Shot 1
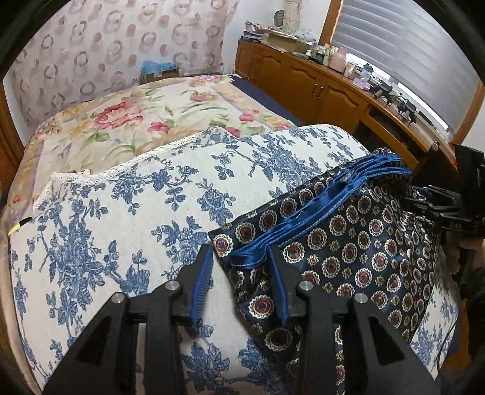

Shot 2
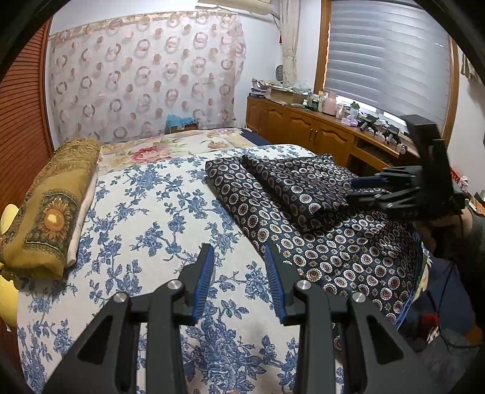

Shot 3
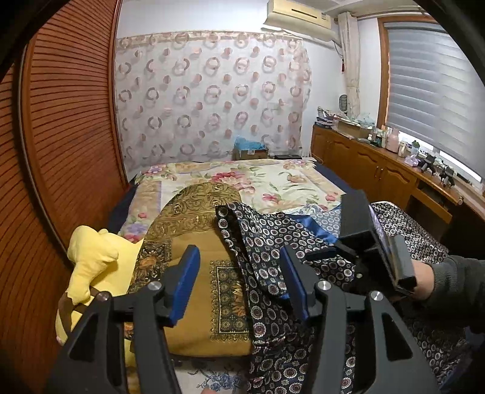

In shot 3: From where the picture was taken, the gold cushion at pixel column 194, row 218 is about 29.1cm away.
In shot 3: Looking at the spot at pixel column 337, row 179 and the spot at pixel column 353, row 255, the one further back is the spot at pixel column 337, row 179.
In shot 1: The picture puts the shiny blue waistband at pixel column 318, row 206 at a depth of 13.8cm.
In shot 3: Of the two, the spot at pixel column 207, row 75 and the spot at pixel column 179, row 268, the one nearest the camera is the spot at pixel column 179, row 268.
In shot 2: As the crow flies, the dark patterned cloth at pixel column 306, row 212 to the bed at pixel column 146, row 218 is 21.4cm.
